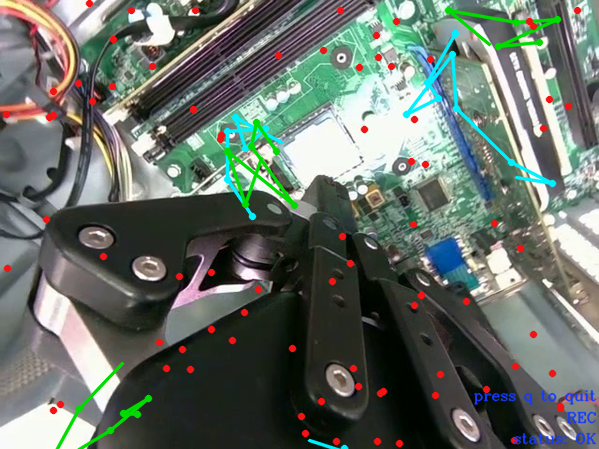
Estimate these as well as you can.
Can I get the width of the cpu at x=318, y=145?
0.039 m.
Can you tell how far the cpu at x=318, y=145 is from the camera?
0.219 m.
